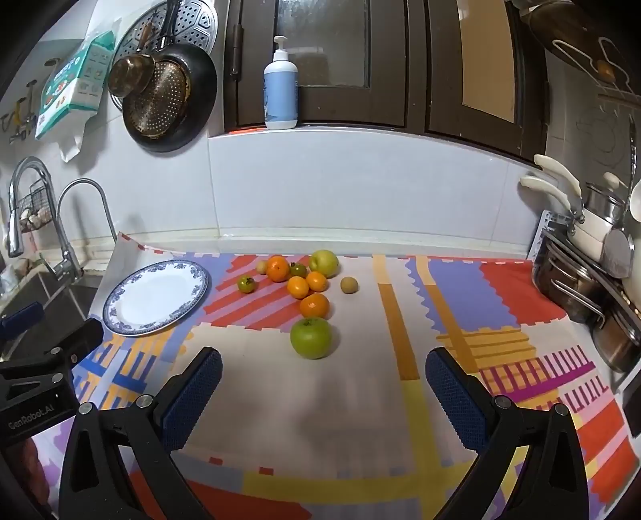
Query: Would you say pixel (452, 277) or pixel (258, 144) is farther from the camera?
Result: Pixel (452, 277).
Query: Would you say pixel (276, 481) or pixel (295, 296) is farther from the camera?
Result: Pixel (295, 296).
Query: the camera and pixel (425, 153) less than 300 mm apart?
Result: Nope.
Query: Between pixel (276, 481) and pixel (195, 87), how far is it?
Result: 533 mm.
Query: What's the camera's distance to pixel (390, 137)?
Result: 360 mm.
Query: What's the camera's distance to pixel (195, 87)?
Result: 277 mm.
